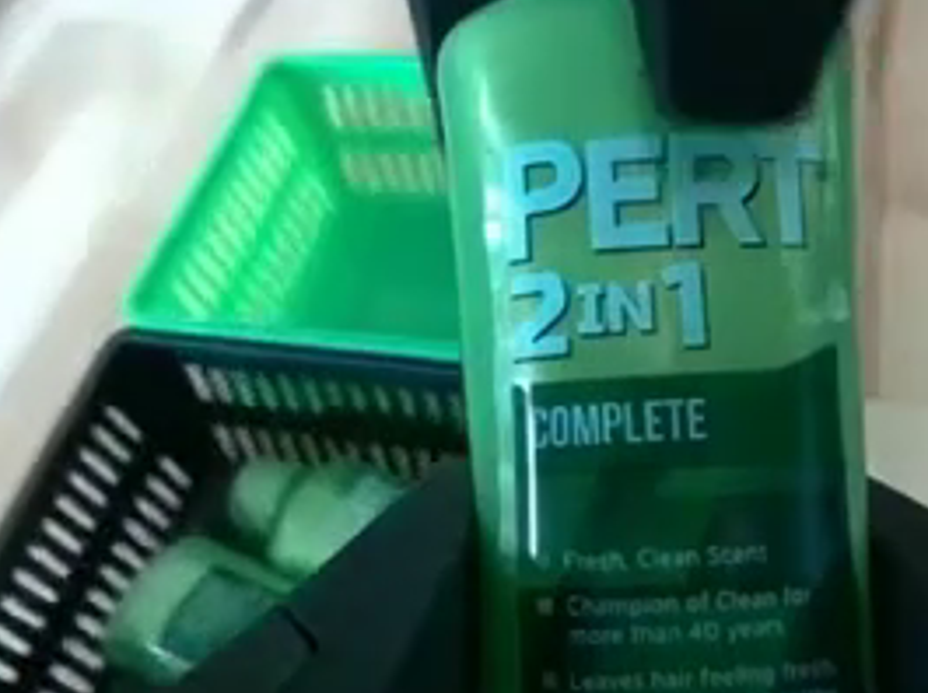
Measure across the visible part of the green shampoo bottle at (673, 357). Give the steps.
Actual size ≈ 3.0 cm
Edges: (466, 362), (854, 354)
Apparent size = √((854 − 466)² + (362 − 354)²) = 388 px
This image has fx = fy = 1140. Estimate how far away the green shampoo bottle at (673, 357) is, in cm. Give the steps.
Distance = focal length × actual size ÷ apparent size = 1140 × 3.0 ÷ 388 = 8.8 cm
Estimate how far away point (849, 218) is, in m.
0.09
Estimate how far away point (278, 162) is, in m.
0.37
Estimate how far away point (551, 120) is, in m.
0.09
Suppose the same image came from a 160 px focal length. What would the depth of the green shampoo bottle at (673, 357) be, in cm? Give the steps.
Distance = focal length × actual size ÷ apparent size = 160 × 3.0 ÷ 388 = 1.2 cm
